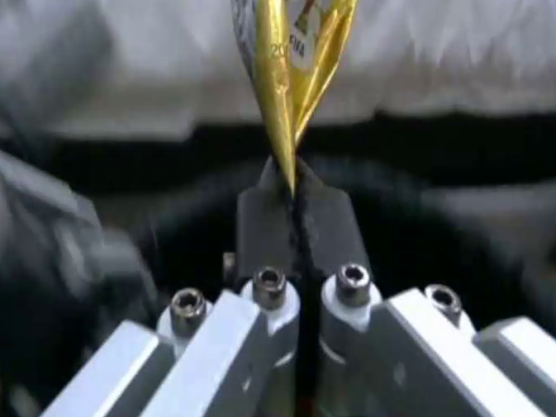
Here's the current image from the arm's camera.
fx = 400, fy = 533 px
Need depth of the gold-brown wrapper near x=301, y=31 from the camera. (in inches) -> About 5.4 inches from the camera.
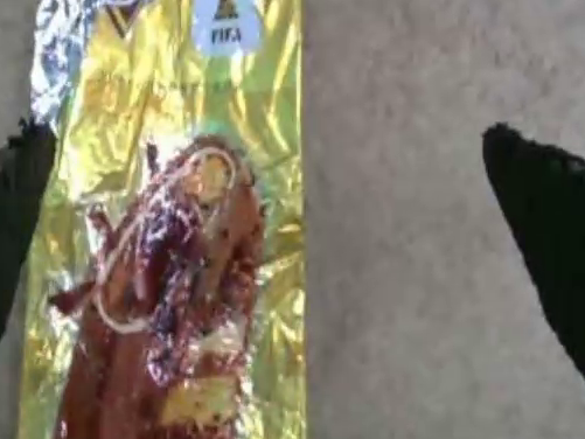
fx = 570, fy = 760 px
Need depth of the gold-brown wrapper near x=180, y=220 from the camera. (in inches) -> About 6.2 inches from the camera.
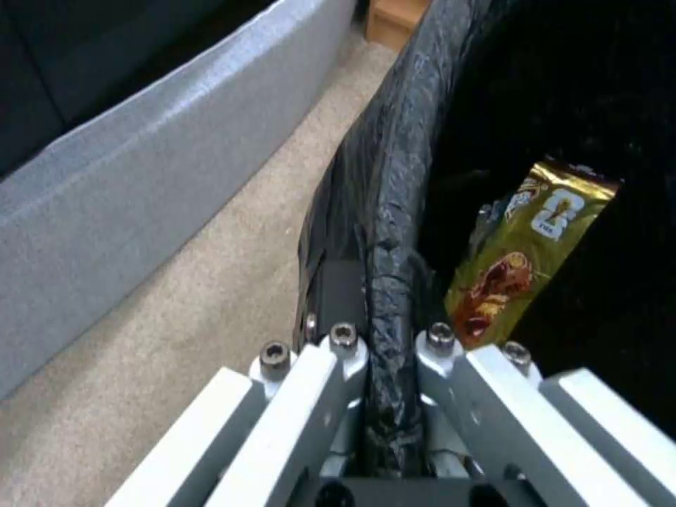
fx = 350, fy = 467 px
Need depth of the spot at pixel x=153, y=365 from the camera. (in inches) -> About 17.3 inches from the camera.
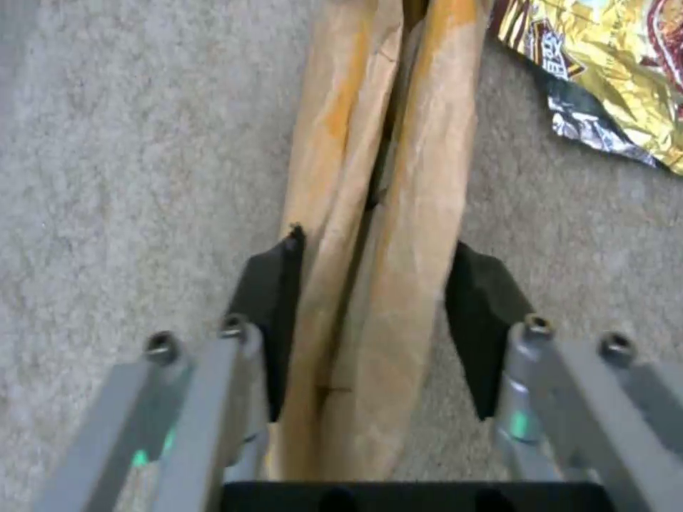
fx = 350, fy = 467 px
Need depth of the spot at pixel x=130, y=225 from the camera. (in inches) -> About 7.3 inches from the camera.
